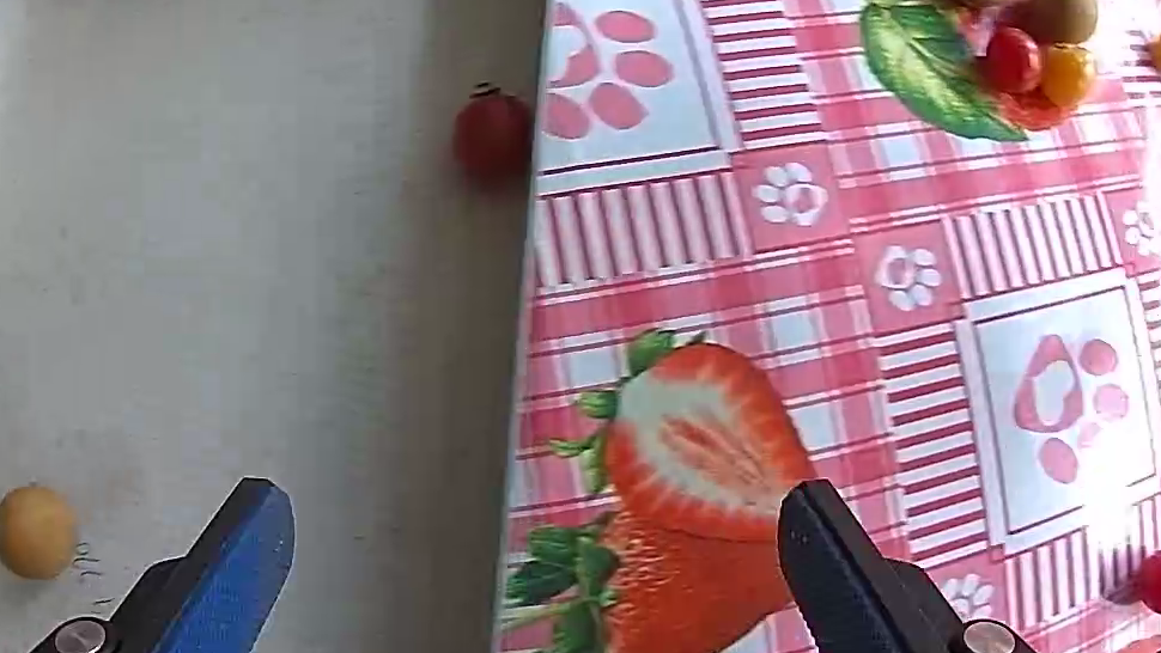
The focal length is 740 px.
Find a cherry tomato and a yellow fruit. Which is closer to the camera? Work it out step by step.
Cherry tomato: at (491, 134), depth ≈ 18.3 cm
Yellow fruit: at (34, 530), depth ≈ 16.2 cm
Compare the depths: 16.2 < 18.3
Closer: yellow fruit
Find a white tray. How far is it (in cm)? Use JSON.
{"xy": [166, 141], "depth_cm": 20.5}
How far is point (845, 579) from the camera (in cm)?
8.6
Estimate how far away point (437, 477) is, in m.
0.181
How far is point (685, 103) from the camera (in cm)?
20.2
